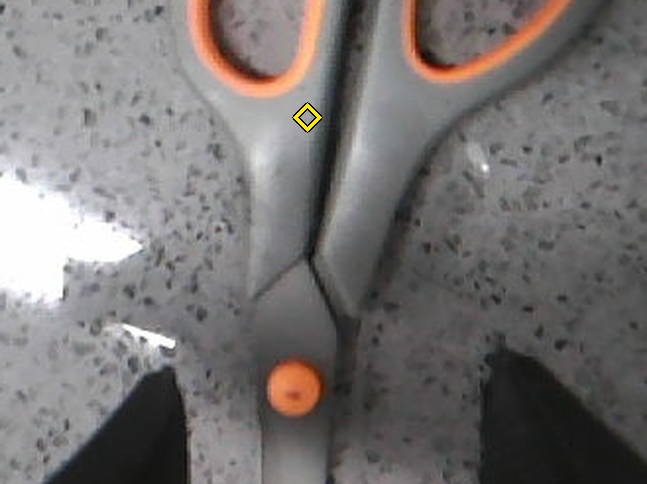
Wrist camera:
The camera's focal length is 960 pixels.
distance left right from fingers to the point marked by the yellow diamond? Left 6 millimetres
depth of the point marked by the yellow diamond ~174 millimetres
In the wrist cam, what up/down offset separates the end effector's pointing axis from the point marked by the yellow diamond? Up 20 millimetres
